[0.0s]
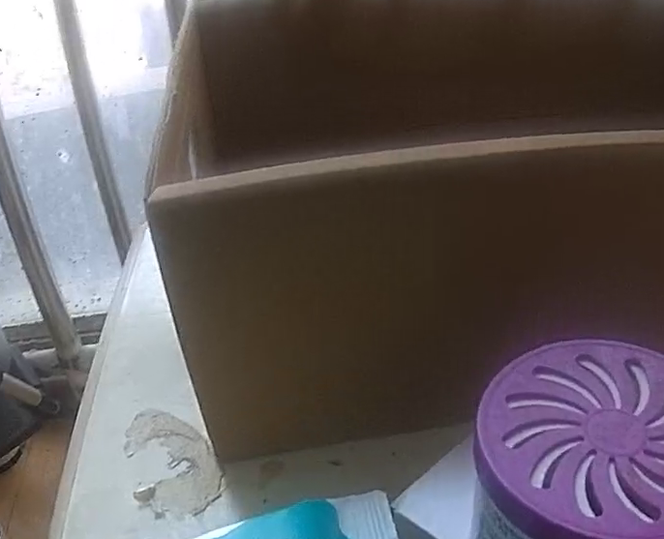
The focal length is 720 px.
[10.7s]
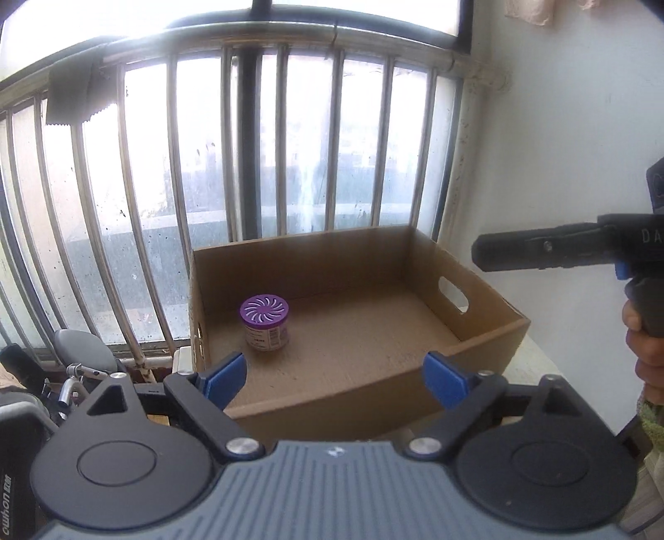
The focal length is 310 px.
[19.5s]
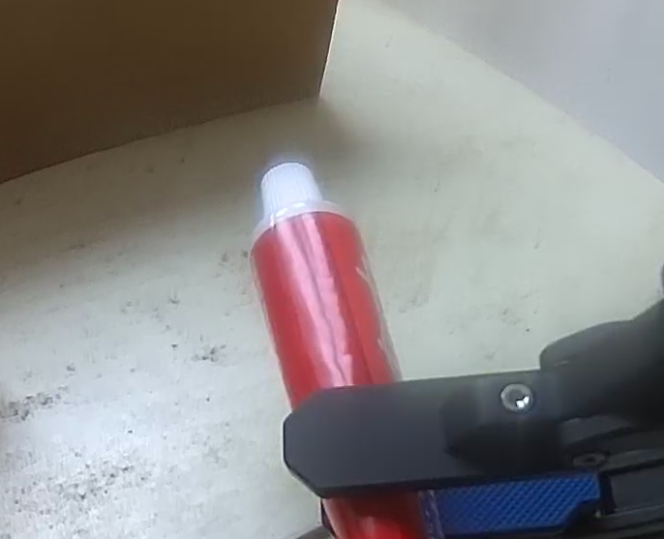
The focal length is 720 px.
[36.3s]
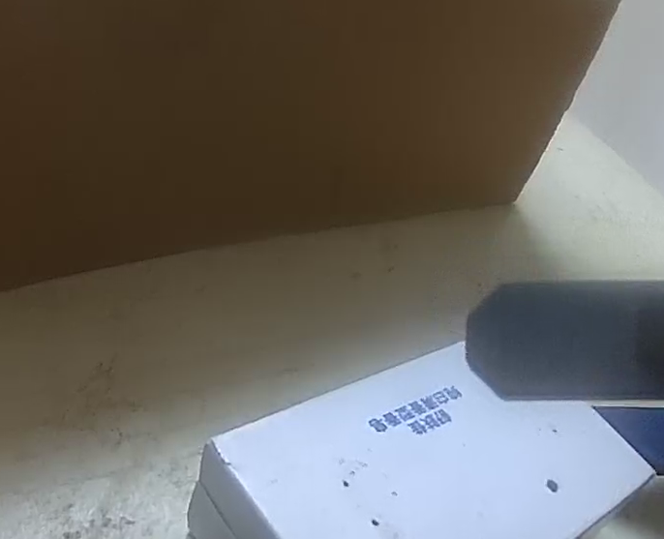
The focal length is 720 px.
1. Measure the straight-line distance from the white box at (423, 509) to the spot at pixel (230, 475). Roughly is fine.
4 centimetres.
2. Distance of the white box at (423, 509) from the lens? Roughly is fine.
13 centimetres.
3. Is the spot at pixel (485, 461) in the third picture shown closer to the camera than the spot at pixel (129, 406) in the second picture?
No.
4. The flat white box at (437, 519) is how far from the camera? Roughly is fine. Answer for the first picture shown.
25 centimetres.
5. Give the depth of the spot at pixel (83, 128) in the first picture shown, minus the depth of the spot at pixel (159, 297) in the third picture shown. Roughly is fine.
84 centimetres.
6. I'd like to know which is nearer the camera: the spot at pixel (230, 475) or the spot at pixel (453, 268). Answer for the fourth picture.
The spot at pixel (230, 475).
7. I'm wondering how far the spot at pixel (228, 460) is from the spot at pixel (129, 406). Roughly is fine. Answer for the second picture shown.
4 centimetres.
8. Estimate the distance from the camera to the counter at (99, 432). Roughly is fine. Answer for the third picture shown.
14 centimetres.
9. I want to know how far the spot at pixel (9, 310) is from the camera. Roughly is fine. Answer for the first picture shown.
118 centimetres.
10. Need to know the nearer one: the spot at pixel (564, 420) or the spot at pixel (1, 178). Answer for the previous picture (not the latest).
The spot at pixel (564, 420).
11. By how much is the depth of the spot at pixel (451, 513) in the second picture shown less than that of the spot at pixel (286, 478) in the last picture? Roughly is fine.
10 centimetres.
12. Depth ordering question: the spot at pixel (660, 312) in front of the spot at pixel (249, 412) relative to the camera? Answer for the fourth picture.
Yes.
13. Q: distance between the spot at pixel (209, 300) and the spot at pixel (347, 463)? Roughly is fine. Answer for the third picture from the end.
49 centimetres.
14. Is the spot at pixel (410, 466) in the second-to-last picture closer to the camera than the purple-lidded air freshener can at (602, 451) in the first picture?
Yes.
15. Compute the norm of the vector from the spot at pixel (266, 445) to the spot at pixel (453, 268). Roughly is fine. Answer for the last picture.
15 centimetres.
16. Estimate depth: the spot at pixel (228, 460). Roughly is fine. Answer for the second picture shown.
6 centimetres.
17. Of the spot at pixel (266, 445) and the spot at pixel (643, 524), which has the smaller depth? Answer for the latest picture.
The spot at pixel (266, 445).
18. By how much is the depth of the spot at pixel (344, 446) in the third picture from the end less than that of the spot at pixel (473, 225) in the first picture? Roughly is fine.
22 centimetres.
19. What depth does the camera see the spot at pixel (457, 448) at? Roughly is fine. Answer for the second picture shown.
6 centimetres.
